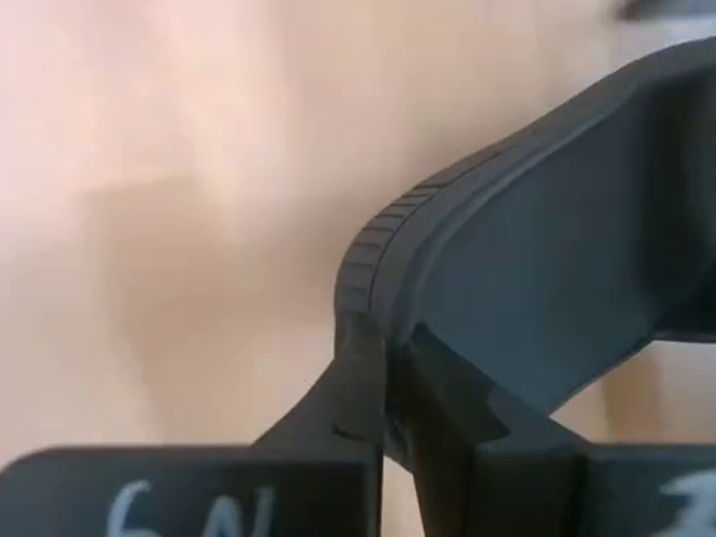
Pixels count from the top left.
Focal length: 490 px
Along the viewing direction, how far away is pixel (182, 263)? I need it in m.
0.193
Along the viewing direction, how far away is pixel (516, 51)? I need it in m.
0.248
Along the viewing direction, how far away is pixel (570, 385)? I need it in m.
0.174
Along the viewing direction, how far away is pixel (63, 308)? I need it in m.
0.178
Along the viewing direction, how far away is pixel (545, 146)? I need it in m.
0.131
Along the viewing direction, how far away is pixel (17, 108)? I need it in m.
0.170
